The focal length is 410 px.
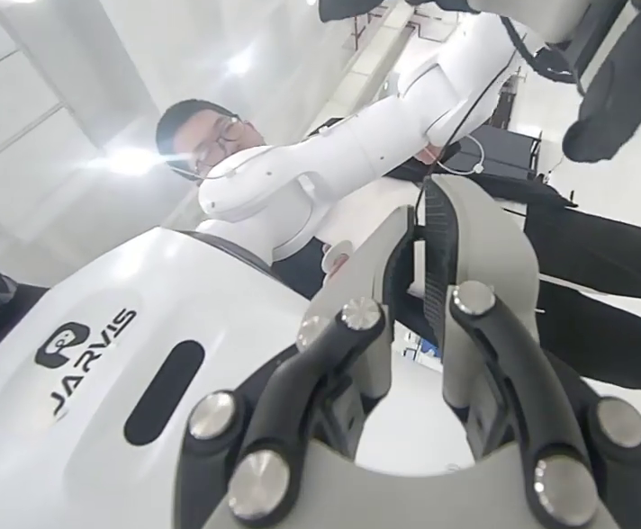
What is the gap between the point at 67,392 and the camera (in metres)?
0.33

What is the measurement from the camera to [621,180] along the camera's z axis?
2.12 metres

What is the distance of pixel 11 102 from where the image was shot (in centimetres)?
301.1

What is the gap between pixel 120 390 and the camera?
0.33 m

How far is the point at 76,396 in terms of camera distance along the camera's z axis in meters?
0.33

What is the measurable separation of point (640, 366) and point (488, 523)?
998mm

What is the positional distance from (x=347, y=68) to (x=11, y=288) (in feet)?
18.21

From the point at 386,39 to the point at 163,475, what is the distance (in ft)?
19.61

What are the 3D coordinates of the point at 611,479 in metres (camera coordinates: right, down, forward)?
(0.046, 0.034, 0.061)

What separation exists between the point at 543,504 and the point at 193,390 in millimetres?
314

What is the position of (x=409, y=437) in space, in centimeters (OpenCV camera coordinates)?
(7.5, 13.6, 33.6)

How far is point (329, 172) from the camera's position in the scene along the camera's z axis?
489 mm

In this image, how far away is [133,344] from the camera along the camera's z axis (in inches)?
13.47

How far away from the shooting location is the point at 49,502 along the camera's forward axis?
12.23 inches

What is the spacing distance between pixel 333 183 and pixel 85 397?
30.1 centimetres

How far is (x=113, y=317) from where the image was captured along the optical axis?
356 mm

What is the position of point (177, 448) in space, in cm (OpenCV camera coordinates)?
(-9.0, 12.1, 33.0)

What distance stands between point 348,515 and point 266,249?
447 millimetres
